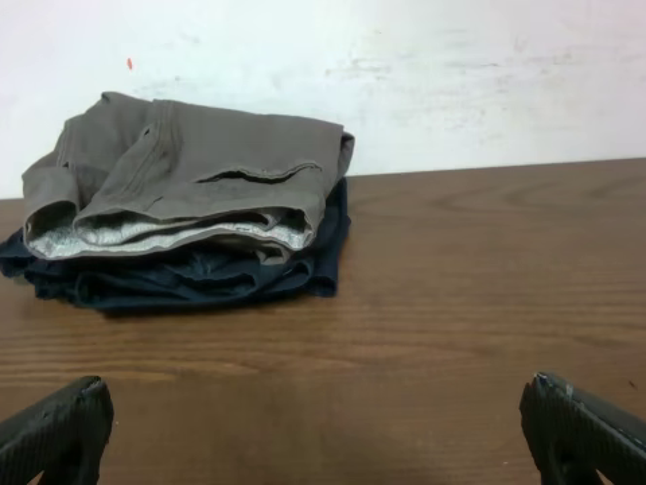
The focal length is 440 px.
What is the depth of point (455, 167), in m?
0.621
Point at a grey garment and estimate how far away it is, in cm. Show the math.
Pixel: (167, 174)
Opposite edges: (23, 176), (342, 176)
Size in pixels = 342 - 23 = 319 px
Real size: about 27.4 cm
Depth = focal length * real size / size in pixels = 440 * 27.4 / 319 = 37.8 cm
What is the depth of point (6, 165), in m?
0.586
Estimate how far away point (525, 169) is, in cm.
61.3
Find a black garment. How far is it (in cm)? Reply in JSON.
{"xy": [202, 275], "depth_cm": 35.0}
